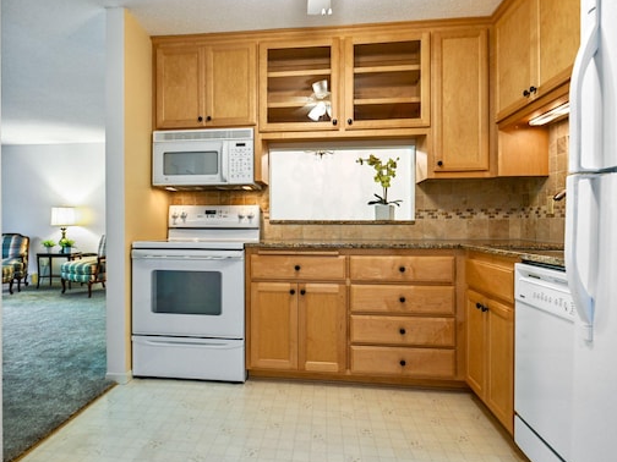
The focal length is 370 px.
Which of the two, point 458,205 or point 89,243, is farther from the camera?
point 89,243

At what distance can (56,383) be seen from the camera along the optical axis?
7.43ft

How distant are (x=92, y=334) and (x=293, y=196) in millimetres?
2256

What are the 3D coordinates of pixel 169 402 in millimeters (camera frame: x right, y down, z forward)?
(-803, 991, 2111)

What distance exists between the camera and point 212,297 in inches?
94.8

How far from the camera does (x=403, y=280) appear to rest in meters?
2.33

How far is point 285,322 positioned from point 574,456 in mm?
1573

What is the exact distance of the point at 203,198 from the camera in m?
2.93

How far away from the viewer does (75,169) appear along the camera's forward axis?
6.12m

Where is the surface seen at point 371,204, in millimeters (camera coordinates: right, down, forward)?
(472, -200, 2884)

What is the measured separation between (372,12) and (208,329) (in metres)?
2.30

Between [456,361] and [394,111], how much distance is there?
5.63ft

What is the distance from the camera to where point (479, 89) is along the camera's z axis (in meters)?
2.56

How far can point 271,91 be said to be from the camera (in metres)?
2.86

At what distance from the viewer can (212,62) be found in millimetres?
2628

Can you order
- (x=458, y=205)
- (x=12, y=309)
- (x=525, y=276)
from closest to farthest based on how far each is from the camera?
1. (x=525, y=276)
2. (x=458, y=205)
3. (x=12, y=309)

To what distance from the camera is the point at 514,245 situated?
2.15 metres

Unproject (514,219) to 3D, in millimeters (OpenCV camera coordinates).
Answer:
(1484, -84, 2817)

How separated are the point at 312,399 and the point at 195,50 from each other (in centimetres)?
247

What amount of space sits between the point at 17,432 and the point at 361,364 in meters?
1.84

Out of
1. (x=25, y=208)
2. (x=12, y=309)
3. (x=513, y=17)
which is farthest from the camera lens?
(x=25, y=208)

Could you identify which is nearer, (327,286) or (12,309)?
(327,286)
